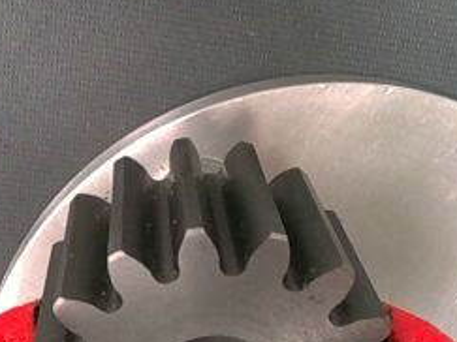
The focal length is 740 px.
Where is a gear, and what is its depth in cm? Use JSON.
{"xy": [217, 324], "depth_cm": 8.0}
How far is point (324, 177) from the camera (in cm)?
14.1
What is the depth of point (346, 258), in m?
0.079
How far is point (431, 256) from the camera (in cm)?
14.6
